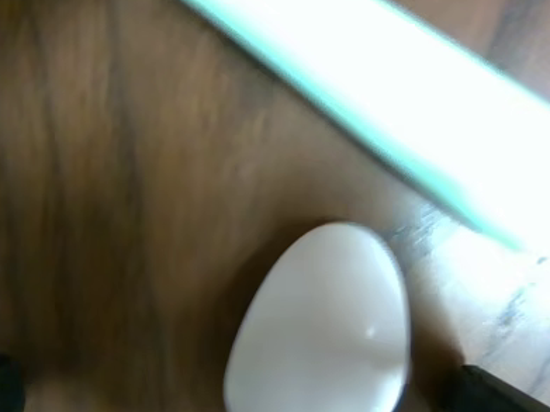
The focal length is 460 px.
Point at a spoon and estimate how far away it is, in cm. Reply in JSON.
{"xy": [317, 366], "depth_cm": 9.1}
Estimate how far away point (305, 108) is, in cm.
8.0
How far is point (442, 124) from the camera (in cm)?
7.9
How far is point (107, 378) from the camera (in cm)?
9.7
